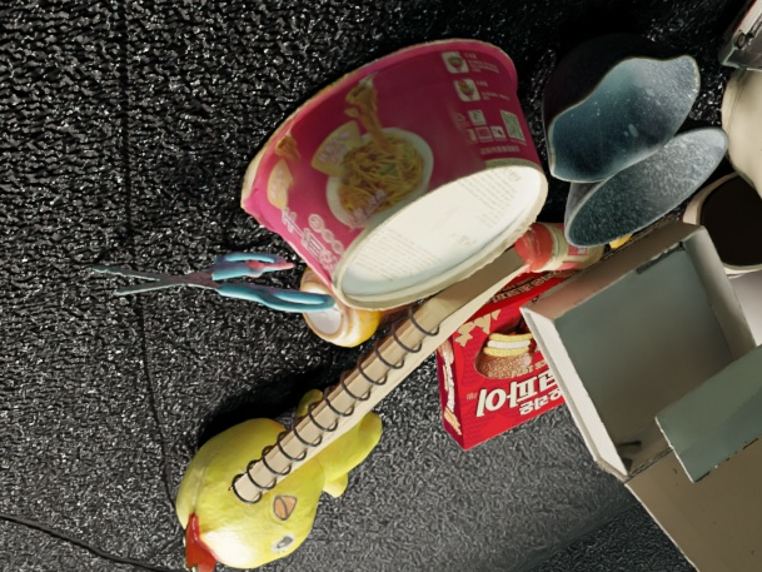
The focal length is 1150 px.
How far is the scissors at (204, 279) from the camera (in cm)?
63.8
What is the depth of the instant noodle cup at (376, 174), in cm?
66.9
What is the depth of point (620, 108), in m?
0.688
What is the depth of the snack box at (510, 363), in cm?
101.0
